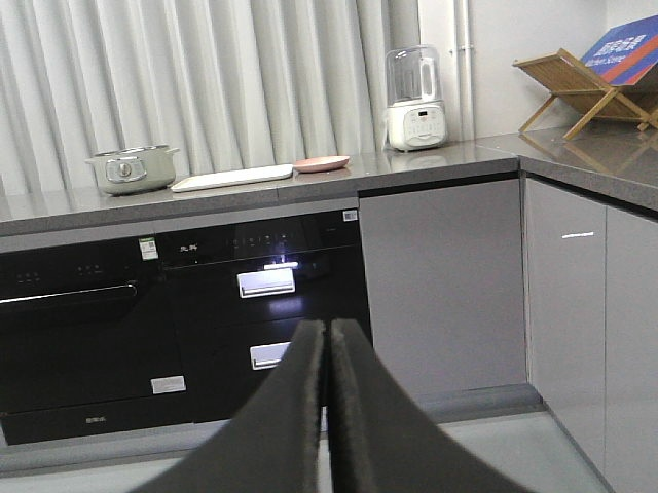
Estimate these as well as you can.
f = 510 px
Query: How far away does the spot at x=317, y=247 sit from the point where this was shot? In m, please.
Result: Around 1.50 m.
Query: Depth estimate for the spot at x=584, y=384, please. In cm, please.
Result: I'd estimate 123 cm.
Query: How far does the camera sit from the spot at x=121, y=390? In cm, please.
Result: About 159 cm from the camera.
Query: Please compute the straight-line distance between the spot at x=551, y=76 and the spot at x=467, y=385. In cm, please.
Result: My estimate is 109 cm.
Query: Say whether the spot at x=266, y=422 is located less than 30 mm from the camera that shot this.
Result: no
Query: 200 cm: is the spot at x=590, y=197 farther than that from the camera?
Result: no
